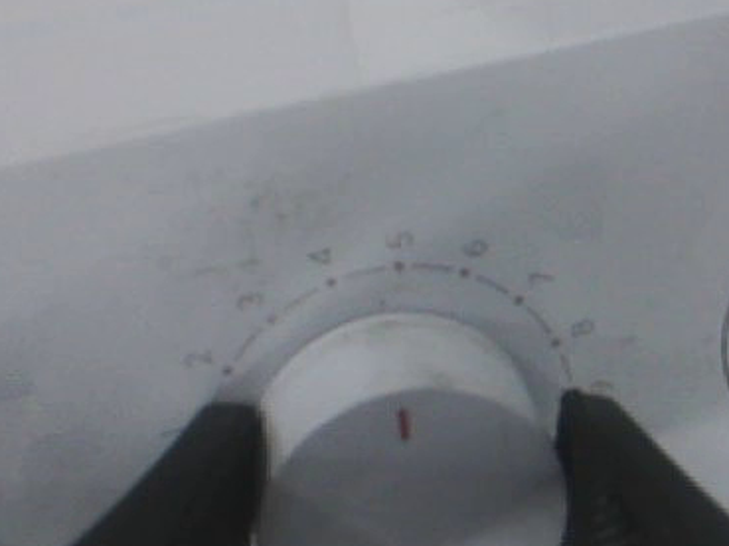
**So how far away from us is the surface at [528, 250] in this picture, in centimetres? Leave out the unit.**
12.2

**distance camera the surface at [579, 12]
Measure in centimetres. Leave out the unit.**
12.6

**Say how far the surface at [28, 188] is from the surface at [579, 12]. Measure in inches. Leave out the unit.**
2.8

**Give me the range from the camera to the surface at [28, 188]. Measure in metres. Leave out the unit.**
0.110

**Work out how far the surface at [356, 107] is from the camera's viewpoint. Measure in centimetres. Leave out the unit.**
11.2

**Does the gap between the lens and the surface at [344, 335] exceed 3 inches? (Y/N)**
Y.

